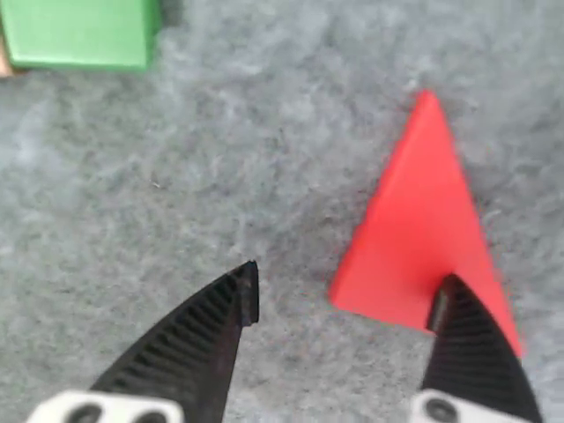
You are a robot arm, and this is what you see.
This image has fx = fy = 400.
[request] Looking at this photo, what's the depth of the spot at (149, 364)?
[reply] The camera is 8.5 cm from the spot at (149, 364).
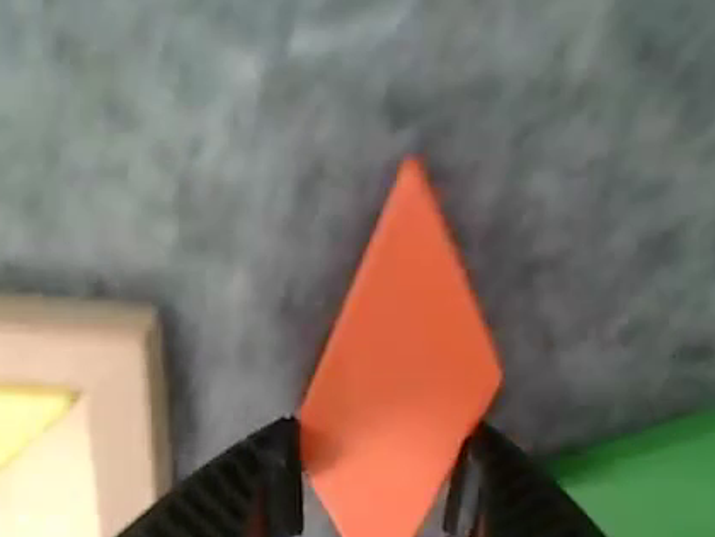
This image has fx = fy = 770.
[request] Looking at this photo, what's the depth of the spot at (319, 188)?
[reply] The camera is 10.8 cm from the spot at (319, 188).
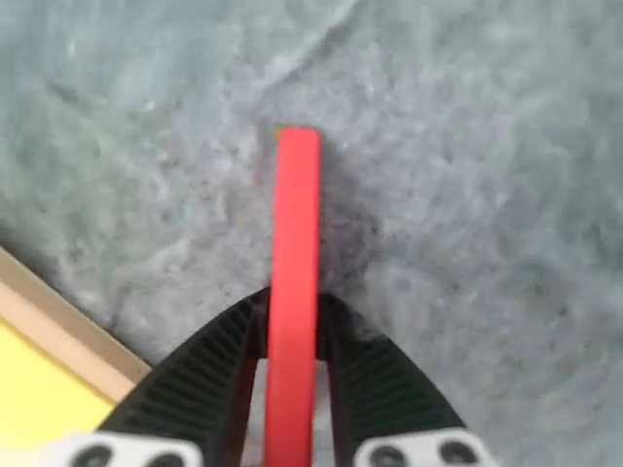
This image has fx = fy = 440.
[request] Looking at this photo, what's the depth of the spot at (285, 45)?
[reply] The camera is 9.7 cm from the spot at (285, 45).
